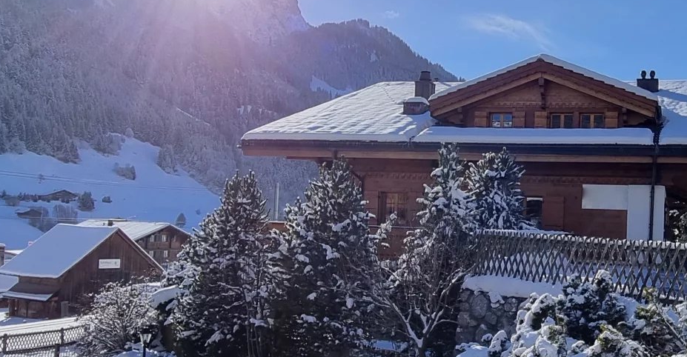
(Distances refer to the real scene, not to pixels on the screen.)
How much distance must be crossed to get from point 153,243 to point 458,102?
41.1 metres

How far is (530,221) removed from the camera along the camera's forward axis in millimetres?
17948

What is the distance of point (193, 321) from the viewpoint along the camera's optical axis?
16.0m

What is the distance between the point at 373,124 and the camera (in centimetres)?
2083

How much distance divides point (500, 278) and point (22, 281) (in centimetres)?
4314

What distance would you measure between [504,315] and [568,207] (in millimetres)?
7001

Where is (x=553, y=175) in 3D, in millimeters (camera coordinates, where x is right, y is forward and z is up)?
(5940, 19353, 89)

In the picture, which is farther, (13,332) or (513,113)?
(13,332)

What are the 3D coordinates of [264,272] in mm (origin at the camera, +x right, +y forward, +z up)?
(-1804, 15522, -2136)

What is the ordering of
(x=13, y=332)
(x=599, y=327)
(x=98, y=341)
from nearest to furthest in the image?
(x=599, y=327), (x=98, y=341), (x=13, y=332)

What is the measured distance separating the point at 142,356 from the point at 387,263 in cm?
742

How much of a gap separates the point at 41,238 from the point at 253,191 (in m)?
40.6

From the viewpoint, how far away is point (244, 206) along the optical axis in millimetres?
15992

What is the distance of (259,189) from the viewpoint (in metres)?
16.7

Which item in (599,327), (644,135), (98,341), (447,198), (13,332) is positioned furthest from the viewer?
(13,332)

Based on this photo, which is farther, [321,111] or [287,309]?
[321,111]

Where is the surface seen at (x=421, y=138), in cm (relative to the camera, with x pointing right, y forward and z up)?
(215, 1895, 109)

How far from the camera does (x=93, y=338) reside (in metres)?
22.4

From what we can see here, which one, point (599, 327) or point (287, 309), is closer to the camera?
point (599, 327)

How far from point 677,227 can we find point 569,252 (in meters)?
15.6

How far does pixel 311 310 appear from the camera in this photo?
14.3 meters

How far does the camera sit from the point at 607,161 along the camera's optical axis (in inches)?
714

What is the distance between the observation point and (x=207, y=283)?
52.0 feet
